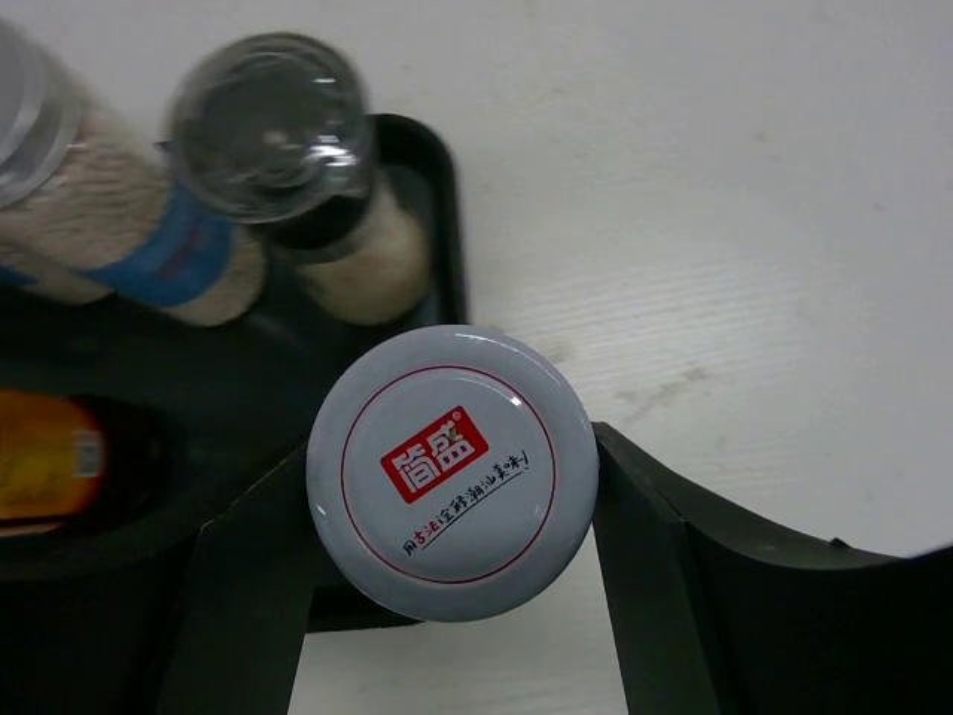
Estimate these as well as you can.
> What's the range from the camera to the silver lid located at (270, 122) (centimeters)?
17.0
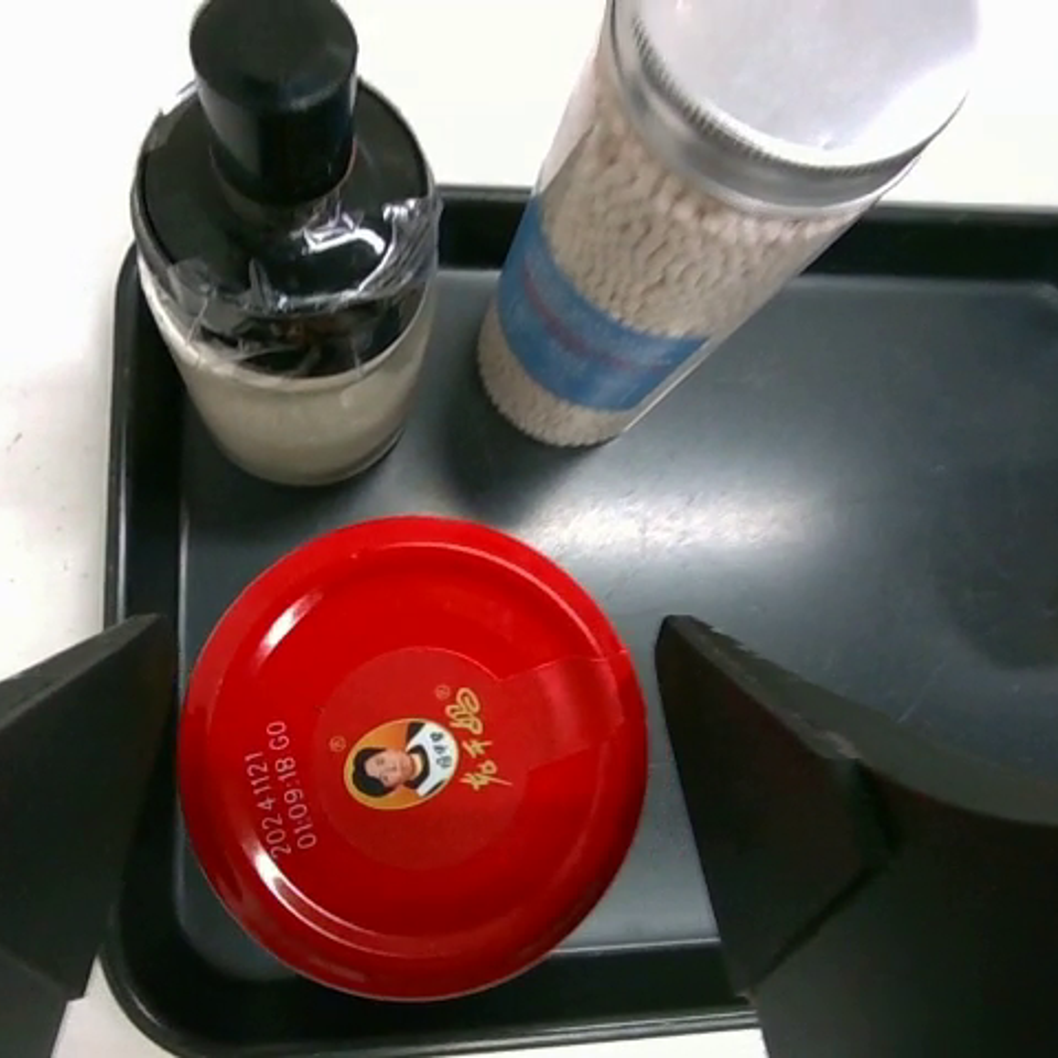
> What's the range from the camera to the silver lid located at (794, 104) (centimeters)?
12.8
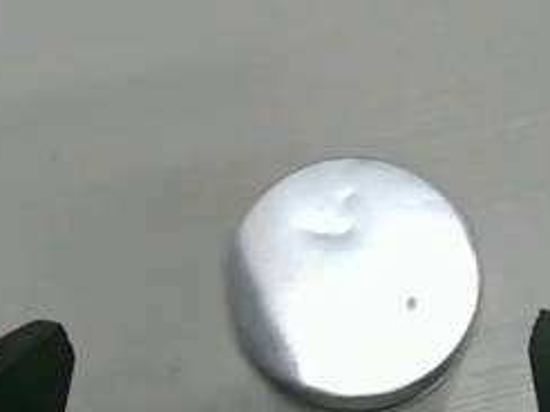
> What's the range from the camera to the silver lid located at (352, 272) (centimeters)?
19.4
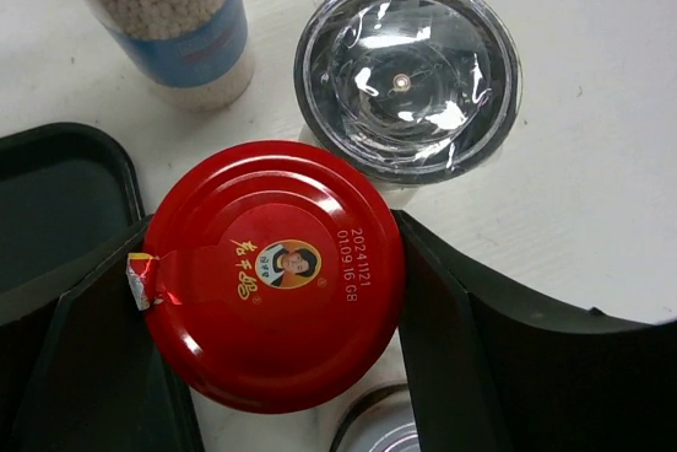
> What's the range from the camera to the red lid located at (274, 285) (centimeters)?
11.7
